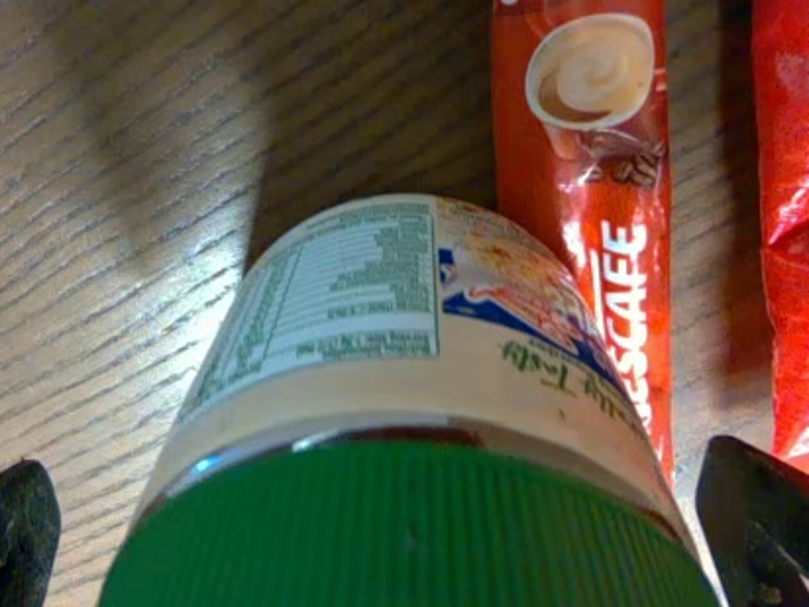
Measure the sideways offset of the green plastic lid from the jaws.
Right by 0.3 centimeters
